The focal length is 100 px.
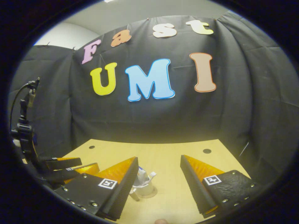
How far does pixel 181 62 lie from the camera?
56.7 centimetres

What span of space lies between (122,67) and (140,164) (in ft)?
2.643

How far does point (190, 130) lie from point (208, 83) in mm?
380

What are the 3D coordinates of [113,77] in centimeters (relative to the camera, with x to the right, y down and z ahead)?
(-31.3, -33.3, 77.3)

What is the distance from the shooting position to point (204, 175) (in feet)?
0.236

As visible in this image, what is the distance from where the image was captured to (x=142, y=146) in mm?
685

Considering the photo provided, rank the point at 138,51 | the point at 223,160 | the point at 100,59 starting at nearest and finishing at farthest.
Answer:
the point at 223,160
the point at 138,51
the point at 100,59

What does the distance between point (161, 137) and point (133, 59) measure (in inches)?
28.59

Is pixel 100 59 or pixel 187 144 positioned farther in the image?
pixel 100 59

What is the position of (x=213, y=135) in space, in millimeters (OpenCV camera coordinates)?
(462, 193, 606)

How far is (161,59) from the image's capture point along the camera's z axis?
608 millimetres

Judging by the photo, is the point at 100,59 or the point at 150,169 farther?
the point at 100,59

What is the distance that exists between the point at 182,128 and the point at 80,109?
1012 mm

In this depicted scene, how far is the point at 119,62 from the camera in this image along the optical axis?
732mm

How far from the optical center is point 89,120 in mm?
890

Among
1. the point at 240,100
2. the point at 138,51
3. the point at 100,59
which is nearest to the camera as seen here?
the point at 240,100

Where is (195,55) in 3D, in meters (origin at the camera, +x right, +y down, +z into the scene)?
(0.302, -0.436, 0.523)

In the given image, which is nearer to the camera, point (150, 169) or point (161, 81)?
point (150, 169)

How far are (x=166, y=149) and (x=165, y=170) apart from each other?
0.209 metres

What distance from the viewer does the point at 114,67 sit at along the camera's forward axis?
751mm

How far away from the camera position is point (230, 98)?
1.636 ft

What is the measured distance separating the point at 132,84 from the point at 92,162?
2.230 ft

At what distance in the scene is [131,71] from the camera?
2.316 ft
